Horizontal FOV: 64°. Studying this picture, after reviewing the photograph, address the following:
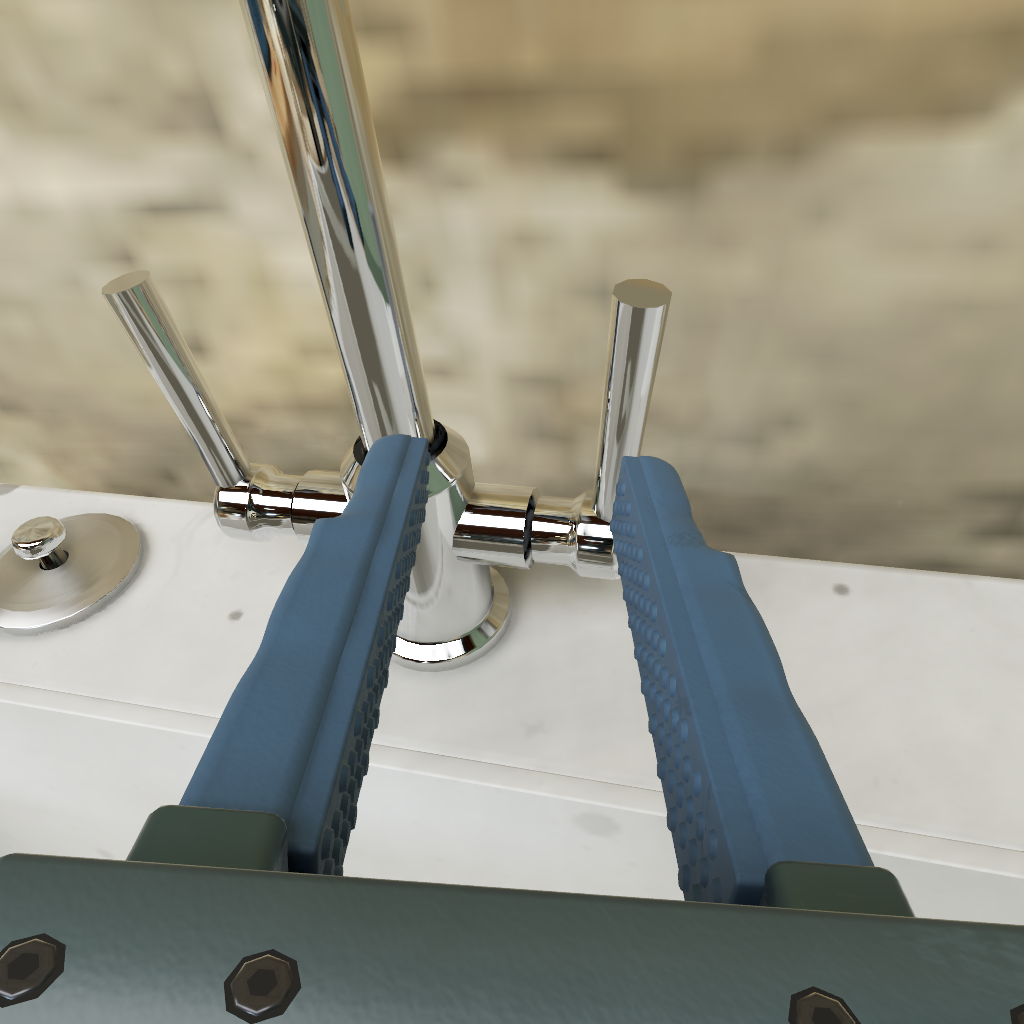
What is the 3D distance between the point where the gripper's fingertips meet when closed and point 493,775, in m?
0.13

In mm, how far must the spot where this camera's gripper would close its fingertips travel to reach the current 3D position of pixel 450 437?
93

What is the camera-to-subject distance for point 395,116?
282 mm

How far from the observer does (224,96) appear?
11.72 inches

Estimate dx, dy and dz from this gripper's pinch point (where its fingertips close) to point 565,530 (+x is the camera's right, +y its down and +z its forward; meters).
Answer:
(0.015, 0.012, 0.086)

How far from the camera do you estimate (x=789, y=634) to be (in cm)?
28.8

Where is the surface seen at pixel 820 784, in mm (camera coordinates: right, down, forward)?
(33, 29, 87)

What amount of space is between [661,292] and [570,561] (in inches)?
3.55

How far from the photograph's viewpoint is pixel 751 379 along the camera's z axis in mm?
315

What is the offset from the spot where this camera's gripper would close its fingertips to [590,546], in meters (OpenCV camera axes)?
(0.022, 0.017, 0.081)

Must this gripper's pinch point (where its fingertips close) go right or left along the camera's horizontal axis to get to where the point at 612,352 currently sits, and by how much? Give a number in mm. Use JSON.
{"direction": "right", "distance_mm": 24}

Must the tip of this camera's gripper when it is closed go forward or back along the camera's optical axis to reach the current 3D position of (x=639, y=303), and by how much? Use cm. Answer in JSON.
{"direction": "forward", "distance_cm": 3.1}

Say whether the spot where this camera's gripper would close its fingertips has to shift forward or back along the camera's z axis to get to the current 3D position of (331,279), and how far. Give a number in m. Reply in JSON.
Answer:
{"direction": "forward", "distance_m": 0.040}

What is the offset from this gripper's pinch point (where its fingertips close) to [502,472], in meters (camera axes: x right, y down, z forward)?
(-0.007, -0.013, 0.222)

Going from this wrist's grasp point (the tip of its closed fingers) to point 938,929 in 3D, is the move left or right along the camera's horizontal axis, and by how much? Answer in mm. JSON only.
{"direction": "right", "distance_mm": 30}

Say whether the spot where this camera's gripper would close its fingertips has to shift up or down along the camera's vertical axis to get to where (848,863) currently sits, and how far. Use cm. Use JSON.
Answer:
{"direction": "down", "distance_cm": 4.0}

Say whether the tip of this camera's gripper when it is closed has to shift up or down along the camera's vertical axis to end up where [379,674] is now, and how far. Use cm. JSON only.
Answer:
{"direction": "down", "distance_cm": 2.7}

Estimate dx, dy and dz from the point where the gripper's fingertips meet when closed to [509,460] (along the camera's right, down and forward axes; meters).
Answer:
(-0.003, -0.018, 0.216)
